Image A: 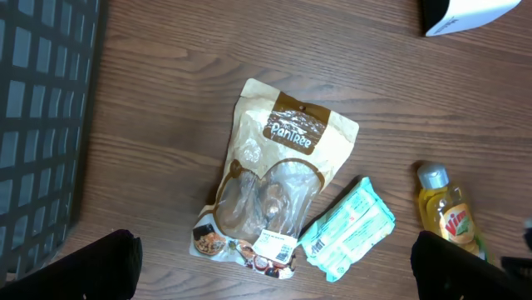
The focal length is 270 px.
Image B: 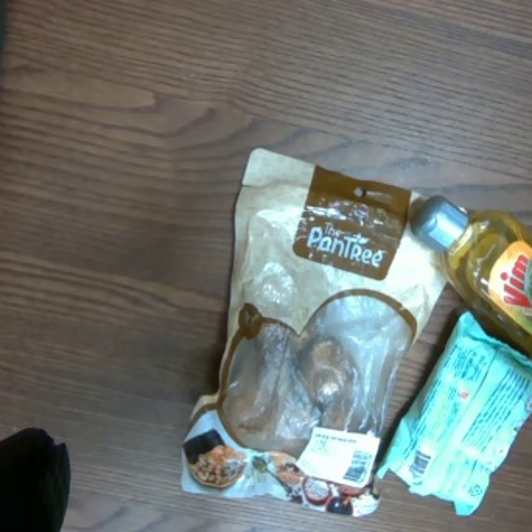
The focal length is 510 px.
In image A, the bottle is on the right.
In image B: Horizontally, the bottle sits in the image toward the right.
